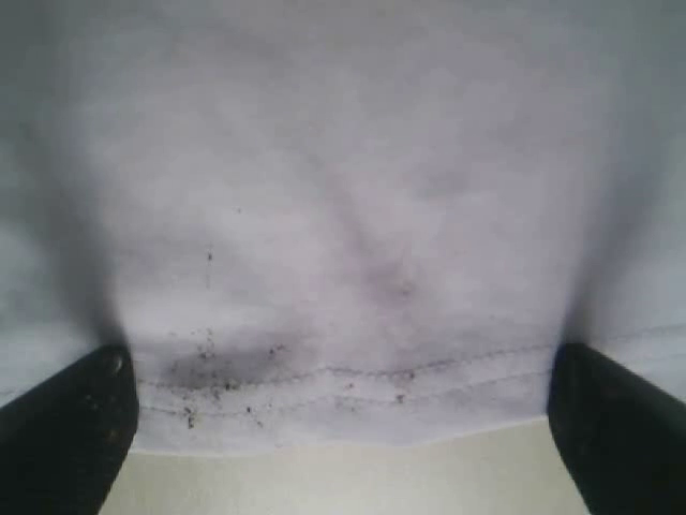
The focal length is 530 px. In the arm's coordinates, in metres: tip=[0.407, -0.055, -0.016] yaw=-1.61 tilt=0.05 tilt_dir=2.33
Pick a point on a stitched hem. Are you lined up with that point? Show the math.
Stitched hem: pixel (343, 398)
Spot straight below the gripper: (348, 378)
Gap right in the image ≈ -0.001 m
Gap up in the image ≈ -0.006 m
Image right, in the arm's axes = (cos(yaw), sin(yaw)) = (cos(-1.61), sin(-1.61)) = (-0.039, -0.999)
Image up, in the arm's axes = (-sin(yaw), cos(yaw)) = (0.999, -0.039)
Move = gap right × image right + gap up × image up = -0.001 × (-0.039, -0.999) + (-0.006) × (0.999, -0.039) = (-0.006, 0.001) m
Goal = tip + move = (0.407, -0.055) + (-0.006, 0.001) = (0.401, -0.054) m
Length of the move = √((-0.006)² + 0.001²) = 0.006 m
Lined up (within 0.02 m)? 0.006 < 0.02, so yes
